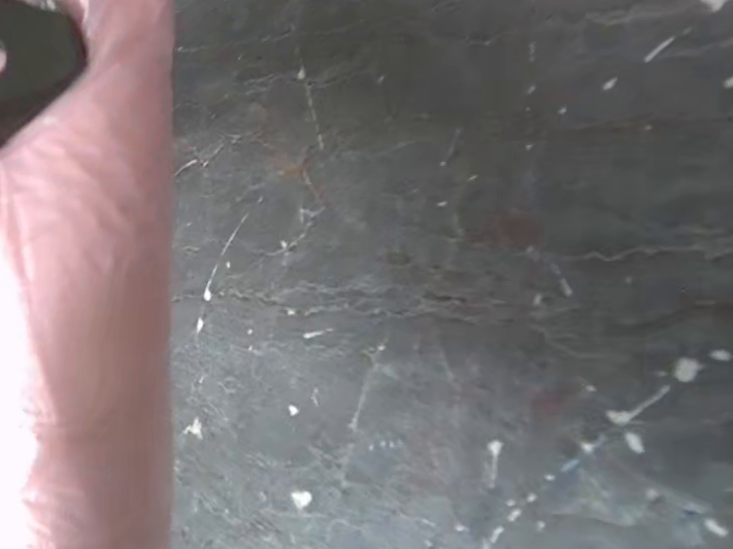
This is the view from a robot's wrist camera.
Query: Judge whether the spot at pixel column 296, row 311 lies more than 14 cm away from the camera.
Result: Yes.
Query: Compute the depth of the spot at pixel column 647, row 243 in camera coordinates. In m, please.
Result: The spot at pixel column 647, row 243 sits about 0.223 m away.
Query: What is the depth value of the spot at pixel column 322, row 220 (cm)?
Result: 27.4 cm or so.
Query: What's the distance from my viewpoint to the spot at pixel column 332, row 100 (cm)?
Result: About 28.3 cm from the camera.
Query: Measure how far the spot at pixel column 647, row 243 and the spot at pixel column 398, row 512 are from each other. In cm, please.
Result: That's roughly 9.8 cm.
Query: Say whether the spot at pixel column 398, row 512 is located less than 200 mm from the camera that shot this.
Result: No.
